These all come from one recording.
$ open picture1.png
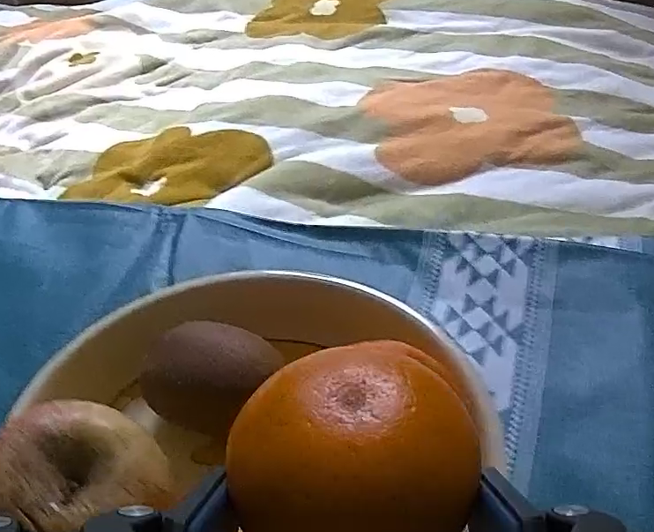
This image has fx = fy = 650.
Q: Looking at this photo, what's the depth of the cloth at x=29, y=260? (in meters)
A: 0.395m
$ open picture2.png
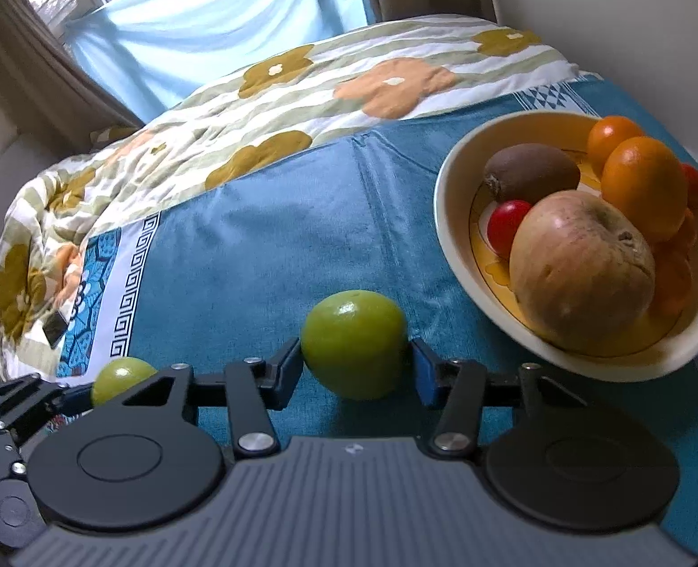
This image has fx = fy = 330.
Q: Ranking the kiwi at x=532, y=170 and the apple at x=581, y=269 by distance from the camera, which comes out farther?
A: The kiwi
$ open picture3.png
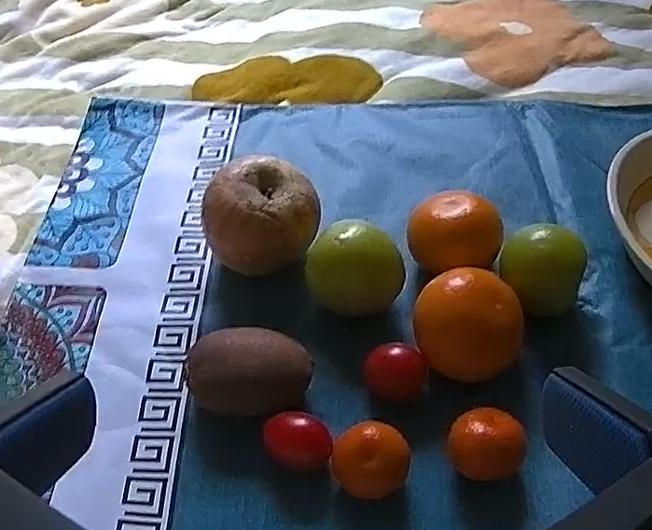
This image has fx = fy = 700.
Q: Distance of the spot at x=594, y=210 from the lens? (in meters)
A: 0.467m
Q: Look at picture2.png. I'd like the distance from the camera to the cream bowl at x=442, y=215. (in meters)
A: 0.173m
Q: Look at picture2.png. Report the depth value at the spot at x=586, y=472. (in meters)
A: 0.041m
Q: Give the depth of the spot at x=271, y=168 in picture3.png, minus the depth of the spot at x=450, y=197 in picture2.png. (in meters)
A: 0.233m
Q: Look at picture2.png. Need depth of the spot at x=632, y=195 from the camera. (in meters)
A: 0.113m
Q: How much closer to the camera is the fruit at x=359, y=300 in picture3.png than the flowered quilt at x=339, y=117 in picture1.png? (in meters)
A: 0.461m
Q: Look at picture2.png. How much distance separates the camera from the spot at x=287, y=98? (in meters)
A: 0.778m
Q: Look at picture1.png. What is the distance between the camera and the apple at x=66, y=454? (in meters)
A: 0.198m
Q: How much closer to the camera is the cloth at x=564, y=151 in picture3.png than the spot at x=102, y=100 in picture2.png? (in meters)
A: 0.562m
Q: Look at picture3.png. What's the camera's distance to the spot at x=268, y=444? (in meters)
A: 0.335m
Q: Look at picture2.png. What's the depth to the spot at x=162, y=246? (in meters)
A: 0.292m
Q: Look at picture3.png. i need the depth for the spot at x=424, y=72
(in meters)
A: 0.939m
